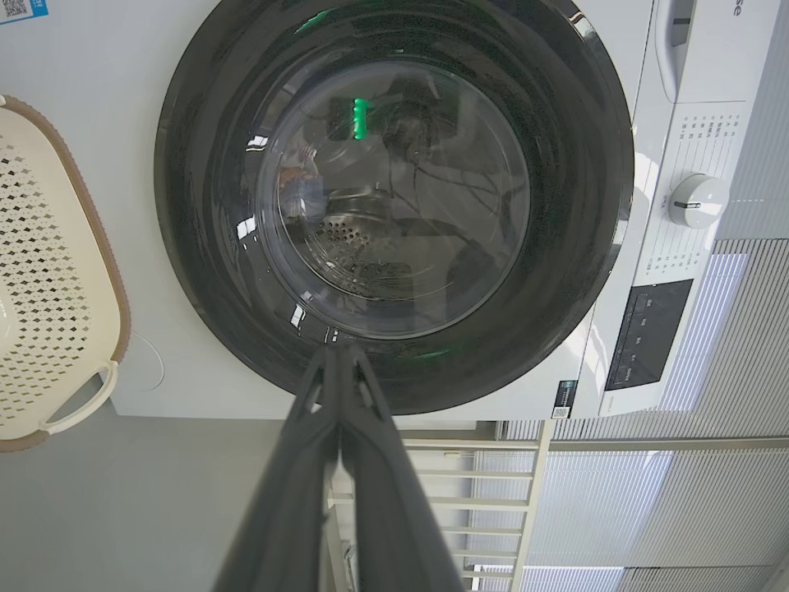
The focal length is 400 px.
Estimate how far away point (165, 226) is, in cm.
42.3
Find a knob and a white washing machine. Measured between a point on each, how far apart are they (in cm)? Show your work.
Knob: pixel (699, 200), depth: about 36.7 cm
White washing machine: pixel (381, 171), depth: about 44.0 cm
Gap in the image plane: about 30.0 cm
Depth gap = 44.0 - 36.7 = 7.3 cm
Total distance = sqrt(gap in the image plane^2 + depth gap^2) = sqrt(30.0^2 + 7.3^2) = 30.9 cm
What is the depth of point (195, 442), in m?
0.90
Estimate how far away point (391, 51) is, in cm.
36.9
